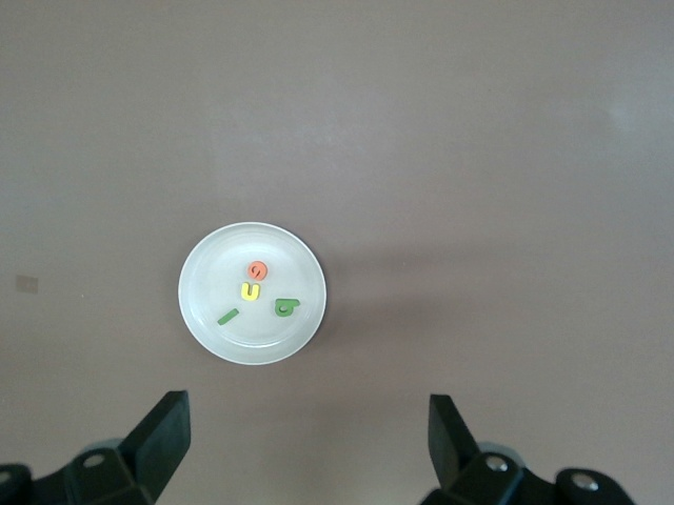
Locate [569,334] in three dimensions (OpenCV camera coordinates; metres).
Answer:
(0.337, 0.117, 0.594)

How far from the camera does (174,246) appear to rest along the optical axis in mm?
561

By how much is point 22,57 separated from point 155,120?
181mm

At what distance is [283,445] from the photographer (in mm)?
609

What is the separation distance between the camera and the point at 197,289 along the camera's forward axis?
22.05 inches

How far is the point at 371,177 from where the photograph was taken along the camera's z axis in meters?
0.555

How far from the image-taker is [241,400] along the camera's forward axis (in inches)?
23.52

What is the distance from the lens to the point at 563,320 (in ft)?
1.938

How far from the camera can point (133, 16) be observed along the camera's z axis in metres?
0.516

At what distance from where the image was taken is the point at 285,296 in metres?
0.571

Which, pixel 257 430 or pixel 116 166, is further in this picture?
pixel 257 430

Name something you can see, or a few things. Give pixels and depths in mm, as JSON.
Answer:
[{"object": "beige plate", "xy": [211, 305], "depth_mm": 569}]

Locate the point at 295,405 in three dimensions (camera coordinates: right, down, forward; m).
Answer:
(-0.065, 0.224, 0.600)

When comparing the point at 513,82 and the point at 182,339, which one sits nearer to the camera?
the point at 513,82

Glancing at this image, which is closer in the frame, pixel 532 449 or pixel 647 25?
pixel 647 25

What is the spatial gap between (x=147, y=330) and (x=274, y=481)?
297 mm

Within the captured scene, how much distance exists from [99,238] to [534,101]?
621 mm

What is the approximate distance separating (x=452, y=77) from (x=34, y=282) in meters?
0.638
